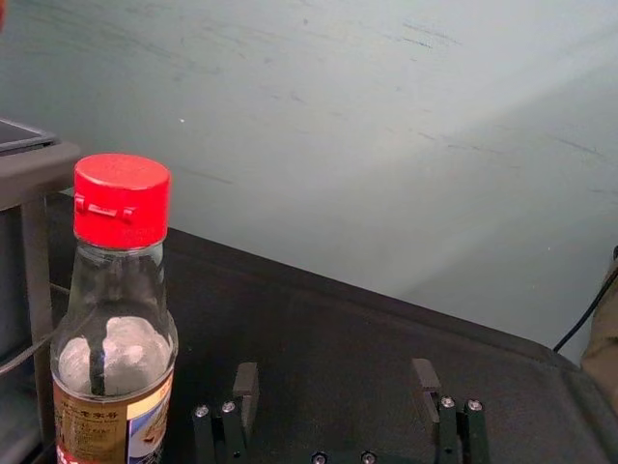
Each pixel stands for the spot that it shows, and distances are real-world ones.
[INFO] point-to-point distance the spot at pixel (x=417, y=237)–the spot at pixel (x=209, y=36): 19.6 inches
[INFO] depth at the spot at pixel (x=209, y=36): 24.0 inches
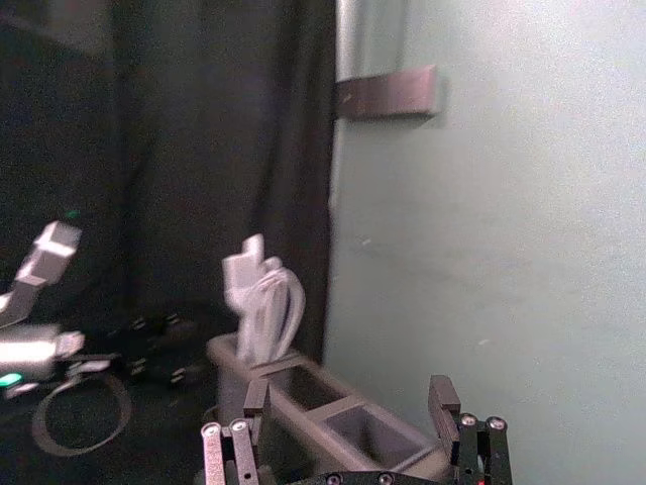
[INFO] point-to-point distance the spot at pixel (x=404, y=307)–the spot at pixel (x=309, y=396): 23.2 inches
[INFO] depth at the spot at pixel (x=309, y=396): 13.2 inches
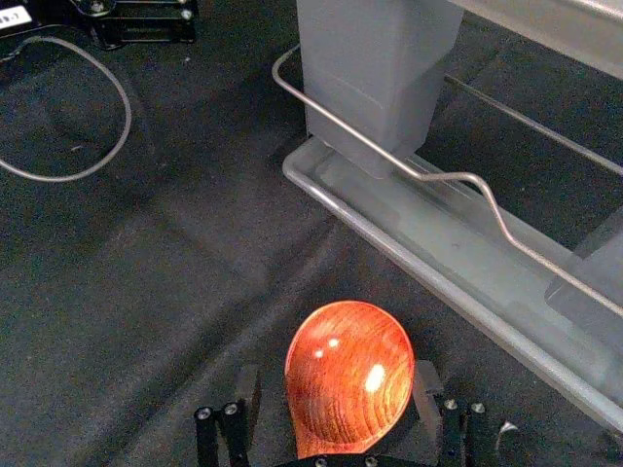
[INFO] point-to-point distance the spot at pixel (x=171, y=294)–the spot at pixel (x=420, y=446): 6.2 inches
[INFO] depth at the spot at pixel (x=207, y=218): 9.8 inches
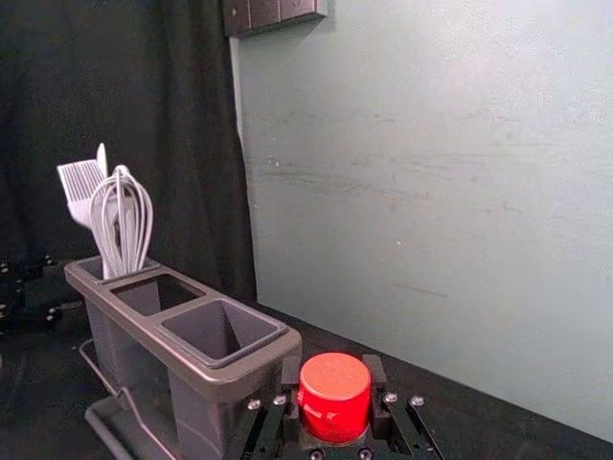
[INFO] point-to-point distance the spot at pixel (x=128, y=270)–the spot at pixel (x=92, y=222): 1.9 inches
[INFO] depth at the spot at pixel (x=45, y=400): 15.4 inches
